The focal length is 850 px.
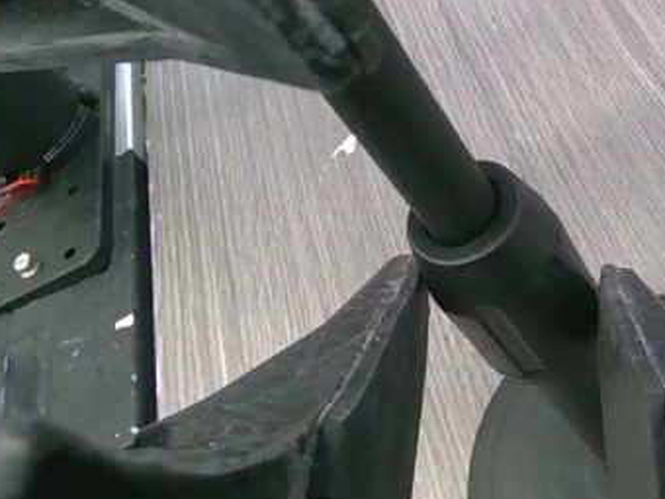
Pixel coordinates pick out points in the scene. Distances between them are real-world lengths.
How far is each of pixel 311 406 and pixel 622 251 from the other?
21.6 cm

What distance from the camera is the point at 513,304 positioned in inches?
5.21

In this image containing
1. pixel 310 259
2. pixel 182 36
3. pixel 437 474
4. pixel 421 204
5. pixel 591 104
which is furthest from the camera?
pixel 310 259

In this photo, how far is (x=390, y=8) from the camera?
41.0 centimetres

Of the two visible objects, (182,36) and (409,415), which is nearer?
(182,36)

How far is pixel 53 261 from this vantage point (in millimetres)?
409

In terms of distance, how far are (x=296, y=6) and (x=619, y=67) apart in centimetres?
28.7

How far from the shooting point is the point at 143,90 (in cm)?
47.7

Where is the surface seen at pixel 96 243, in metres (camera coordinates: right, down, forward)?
(-0.099, -0.004, 0.400)

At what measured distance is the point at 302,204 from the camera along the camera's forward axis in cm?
36.8

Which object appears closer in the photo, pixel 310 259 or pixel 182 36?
pixel 182 36

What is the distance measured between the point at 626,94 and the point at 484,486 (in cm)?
15.9

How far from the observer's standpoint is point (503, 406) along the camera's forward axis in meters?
0.26

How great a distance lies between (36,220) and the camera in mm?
431

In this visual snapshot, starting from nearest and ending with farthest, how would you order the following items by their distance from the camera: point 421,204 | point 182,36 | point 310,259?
point 182,36
point 421,204
point 310,259

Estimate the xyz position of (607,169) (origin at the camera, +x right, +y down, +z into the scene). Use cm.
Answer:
(10.0, -2.9, 29.8)

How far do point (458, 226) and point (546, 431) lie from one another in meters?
0.14

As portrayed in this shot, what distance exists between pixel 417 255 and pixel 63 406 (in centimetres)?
27.0

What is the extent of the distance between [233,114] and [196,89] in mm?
37

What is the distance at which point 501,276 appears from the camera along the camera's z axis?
12.8 centimetres

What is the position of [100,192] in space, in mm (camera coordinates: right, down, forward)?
(-102, -27, 420)

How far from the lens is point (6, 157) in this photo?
1.441 ft
